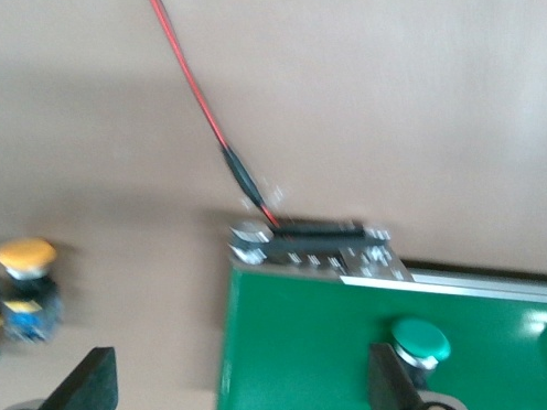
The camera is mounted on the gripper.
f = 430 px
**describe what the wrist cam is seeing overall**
A blurry view of a beige surface with a green panel at the lower right that has a green-topped button on it. A red cable with a black sleeve runs down to a dark and metallic fitting at the panel's top edge, and a yellow-topped button sits at the left. Two dark gripper fingers poke in along the bottom.

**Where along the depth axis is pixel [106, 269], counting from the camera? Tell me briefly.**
The depth is 37.2 centimeters.

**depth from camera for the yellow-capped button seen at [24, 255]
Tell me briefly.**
I'd estimate 33.7 centimeters.

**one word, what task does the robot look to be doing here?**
Pressing

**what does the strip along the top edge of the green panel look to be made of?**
Shiny metal, maybe aluminum

